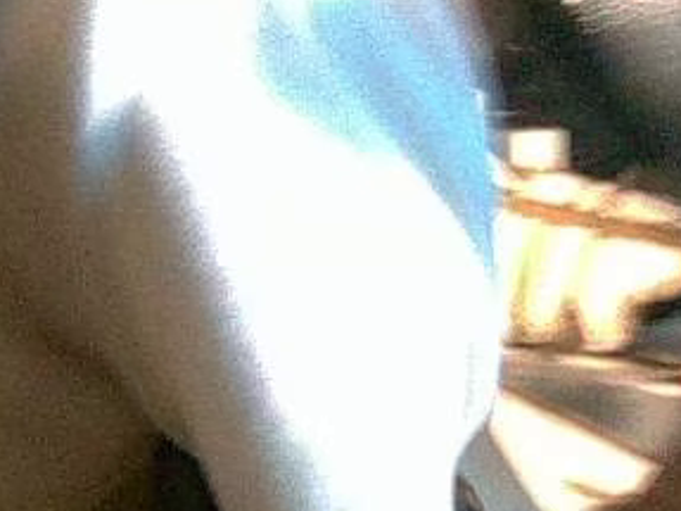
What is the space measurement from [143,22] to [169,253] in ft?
0.06

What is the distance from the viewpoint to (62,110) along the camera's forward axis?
6.7 centimetres

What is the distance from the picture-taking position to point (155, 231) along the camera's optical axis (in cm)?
6.2

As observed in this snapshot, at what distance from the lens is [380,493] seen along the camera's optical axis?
2.36 inches

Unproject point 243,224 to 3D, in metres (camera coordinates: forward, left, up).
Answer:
(0.063, 0.006, 0.002)

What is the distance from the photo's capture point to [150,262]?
6.3cm

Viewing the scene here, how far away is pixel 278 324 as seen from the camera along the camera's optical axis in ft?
0.20

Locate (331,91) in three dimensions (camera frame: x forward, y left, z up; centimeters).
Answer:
(7.9, 0.1, 1.3)

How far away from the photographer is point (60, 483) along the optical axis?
8.4cm

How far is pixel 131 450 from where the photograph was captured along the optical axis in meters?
0.08

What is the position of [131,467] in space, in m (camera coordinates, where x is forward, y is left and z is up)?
(0.080, 0.018, -0.018)

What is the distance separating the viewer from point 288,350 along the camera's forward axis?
6.0 centimetres

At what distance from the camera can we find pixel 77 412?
0.08 meters
